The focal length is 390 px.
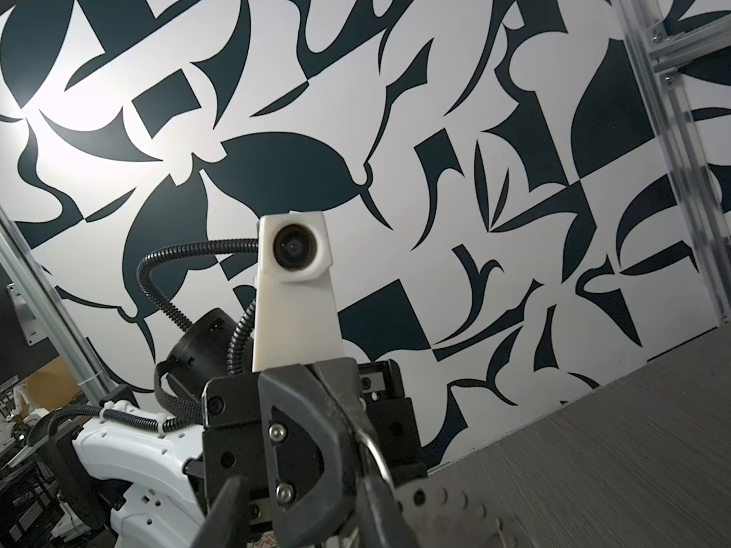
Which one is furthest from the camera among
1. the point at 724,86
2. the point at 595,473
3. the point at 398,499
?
the point at 724,86

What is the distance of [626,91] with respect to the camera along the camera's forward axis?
687 millimetres

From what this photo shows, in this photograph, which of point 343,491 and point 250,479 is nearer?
point 343,491

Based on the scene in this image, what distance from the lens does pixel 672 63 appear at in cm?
63.5

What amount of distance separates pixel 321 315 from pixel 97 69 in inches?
24.58

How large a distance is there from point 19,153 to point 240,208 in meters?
0.372

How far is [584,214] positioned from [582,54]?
0.234 metres

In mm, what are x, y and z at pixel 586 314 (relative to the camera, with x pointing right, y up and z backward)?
(375, -66, -747)

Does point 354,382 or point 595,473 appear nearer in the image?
point 354,382

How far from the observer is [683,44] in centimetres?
60.8

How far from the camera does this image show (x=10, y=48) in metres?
0.524

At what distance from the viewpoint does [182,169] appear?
594 mm

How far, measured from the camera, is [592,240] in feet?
2.377

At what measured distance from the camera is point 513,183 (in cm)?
68.6

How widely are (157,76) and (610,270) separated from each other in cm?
80.9

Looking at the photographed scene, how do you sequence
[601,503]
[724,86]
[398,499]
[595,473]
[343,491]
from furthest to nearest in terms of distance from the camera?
[724,86] → [595,473] → [601,503] → [343,491] → [398,499]

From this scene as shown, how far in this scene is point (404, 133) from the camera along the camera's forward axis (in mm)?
642

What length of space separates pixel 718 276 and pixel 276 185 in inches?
29.29

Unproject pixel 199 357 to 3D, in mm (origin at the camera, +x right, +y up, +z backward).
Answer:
(-111, -51, -241)

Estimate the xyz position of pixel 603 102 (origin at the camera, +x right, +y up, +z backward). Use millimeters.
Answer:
(369, 256, -685)

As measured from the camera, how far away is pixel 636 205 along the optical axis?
72.3 cm

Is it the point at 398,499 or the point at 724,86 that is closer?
the point at 398,499

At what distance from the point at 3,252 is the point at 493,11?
87.2 centimetres
